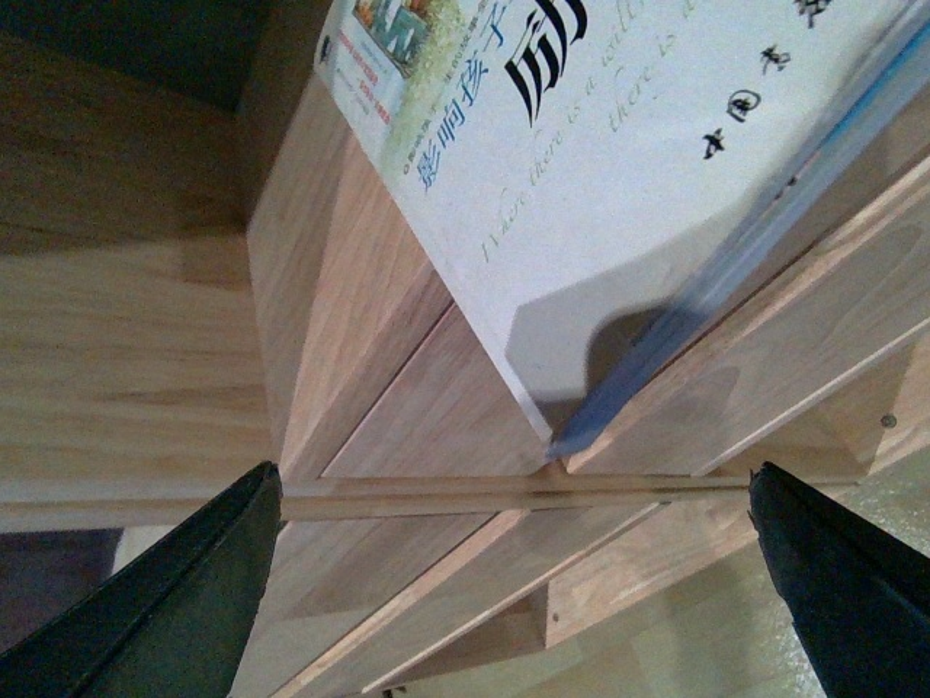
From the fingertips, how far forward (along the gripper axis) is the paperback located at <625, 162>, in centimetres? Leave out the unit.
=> 3.0
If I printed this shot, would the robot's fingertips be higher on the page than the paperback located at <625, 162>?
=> no
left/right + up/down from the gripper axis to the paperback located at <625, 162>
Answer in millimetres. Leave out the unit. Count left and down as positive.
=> -20, -48
